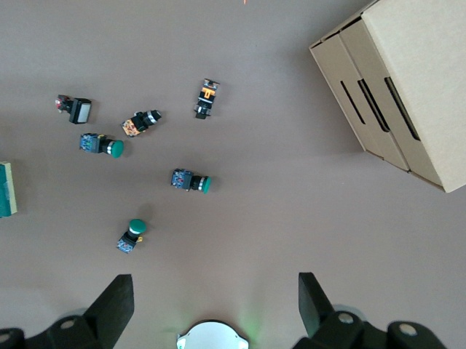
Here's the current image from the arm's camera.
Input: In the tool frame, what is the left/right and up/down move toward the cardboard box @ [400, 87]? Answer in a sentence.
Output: The sideways and vertical offset from the gripper's axis to the cardboard box @ [400, 87] is 199 mm right and 141 mm up.
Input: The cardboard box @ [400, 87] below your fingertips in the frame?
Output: No.
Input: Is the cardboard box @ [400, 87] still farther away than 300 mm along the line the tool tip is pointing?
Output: no
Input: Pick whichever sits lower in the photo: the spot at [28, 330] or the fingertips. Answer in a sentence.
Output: In the photo, the spot at [28, 330] appears lower than the fingertips.
